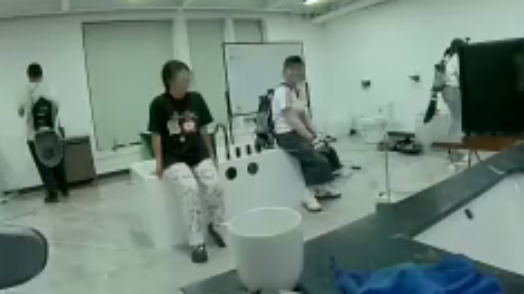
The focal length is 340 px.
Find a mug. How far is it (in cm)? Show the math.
Location: (264, 243)
Endpoints: (230, 249), (302, 249)
Span in the image = 302 − 230 = 72 px
Actual span ≈ 7.3 cm
Distance = focal length × actual span ÷ span in the image = 340 × 7.3 ÷ 72 = 34.5 cm
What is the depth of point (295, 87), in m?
3.036
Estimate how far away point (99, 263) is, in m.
2.306
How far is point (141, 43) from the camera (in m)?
5.433
